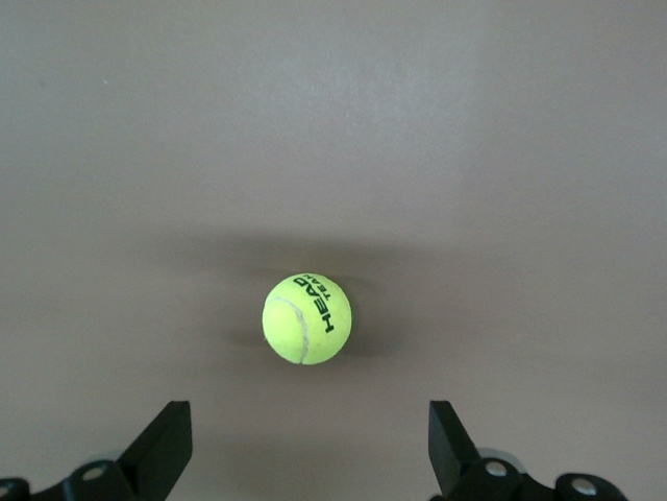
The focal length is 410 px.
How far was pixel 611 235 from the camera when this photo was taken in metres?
0.320

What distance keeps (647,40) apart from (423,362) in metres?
0.293

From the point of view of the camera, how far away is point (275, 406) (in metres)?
0.353

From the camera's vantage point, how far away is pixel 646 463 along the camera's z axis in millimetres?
367

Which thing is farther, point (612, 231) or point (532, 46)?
point (612, 231)

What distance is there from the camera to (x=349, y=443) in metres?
0.361

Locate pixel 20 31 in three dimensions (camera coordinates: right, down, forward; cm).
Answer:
(-22.5, -15.9, 28.6)

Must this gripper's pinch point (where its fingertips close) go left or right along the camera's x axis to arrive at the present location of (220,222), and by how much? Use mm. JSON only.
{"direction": "left", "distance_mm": 81}

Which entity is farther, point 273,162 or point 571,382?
point 571,382

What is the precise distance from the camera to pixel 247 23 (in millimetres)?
285

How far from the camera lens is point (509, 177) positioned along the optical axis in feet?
1.017

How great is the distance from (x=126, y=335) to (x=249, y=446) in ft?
0.476

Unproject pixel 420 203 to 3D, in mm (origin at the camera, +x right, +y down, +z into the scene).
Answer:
(65, -40, 314)

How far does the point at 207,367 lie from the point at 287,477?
128mm

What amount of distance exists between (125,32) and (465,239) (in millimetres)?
295

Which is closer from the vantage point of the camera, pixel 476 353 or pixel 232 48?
pixel 232 48

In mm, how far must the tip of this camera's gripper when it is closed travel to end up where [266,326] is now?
135

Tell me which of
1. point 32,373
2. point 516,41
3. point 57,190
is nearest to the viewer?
point 516,41

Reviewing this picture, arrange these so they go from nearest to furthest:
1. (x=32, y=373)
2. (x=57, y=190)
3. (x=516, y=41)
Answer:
(x=516, y=41) → (x=57, y=190) → (x=32, y=373)

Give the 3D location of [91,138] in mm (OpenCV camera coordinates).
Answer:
(-185, -88, 302)

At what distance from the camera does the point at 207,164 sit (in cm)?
30.7

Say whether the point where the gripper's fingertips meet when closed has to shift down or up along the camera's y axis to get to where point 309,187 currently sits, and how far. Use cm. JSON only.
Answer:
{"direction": "up", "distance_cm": 11.4}

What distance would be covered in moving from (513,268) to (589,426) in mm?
168

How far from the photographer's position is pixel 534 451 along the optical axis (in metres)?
0.364

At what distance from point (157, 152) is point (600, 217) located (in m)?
0.348

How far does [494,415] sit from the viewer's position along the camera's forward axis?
0.356 meters

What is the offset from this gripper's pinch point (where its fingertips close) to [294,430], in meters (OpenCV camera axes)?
(-0.027, 0.094, 0.194)
